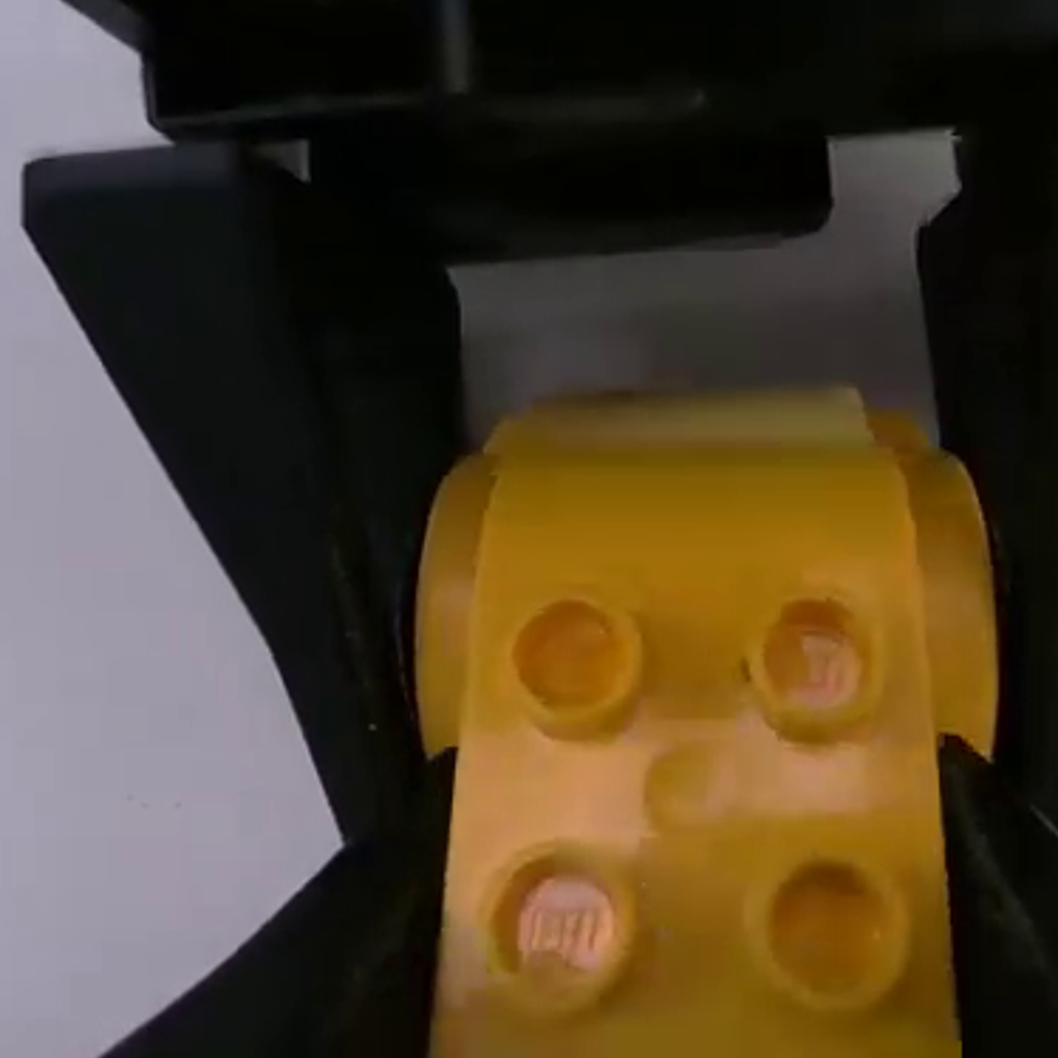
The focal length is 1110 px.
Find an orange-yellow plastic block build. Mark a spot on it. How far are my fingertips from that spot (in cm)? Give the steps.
Where the fingertips would meet: pixel (701, 804), depth ≈ 9.5 cm
Orange-yellow plastic block build: pixel (686, 626), depth ≈ 7.9 cm
Forward = object depth - fingertip depth = 7.9 - 9.5 = -1.6 cm
Right of the fingertips ≈ -0.1 cm
Down from the fingertips ≈ -1.9 cm
Distance = √(forward² + right² + down²) = √((-1.6)² + (-0.1)² + (-1.9)²) = 2.5 cm
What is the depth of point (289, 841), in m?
0.125
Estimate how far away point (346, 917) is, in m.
0.065
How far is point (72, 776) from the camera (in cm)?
12.9
